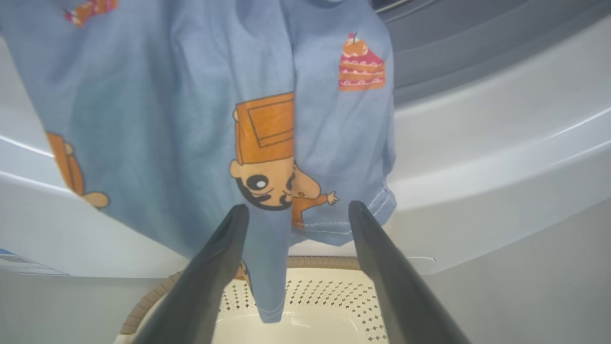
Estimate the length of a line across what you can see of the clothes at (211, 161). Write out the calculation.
True span ≈ 13.9 cm
Edges: (57, 161), (394, 161)
Apparent span = 394 − 57 = 337 px
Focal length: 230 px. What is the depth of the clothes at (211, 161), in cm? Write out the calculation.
Distance from the camera = focal length × true span / apparent span = 230 × 13.9 / 337 = 9.5 cm
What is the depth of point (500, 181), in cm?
14.6
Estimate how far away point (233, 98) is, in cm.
8.9
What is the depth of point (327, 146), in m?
0.103
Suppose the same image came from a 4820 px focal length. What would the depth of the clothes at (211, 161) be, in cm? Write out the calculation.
Distance from the camera = focal length × true span / apparent span = 4820 × 13.9 / 337 = 198.8 cm
